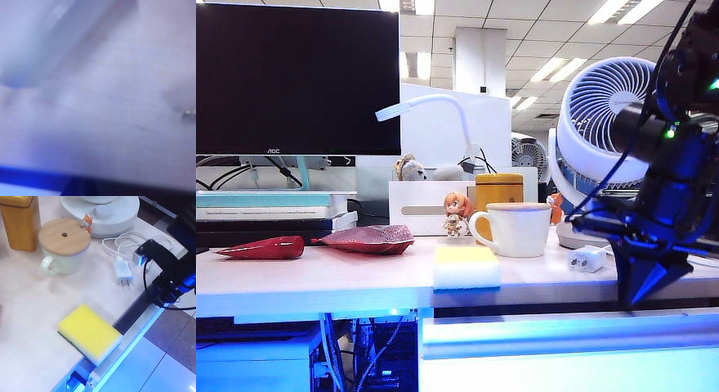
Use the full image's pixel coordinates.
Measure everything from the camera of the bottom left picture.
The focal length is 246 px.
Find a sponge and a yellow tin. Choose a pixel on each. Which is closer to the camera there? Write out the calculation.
Sponge: pixel (90, 333), depth ≈ 44.3 cm
Yellow tin: pixel (19, 213), depth ≈ 48.8 cm
Comparison: 44.3 < 48.8
Answer: sponge
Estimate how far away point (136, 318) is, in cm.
52.0
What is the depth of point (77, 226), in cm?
51.6
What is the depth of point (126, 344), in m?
0.49
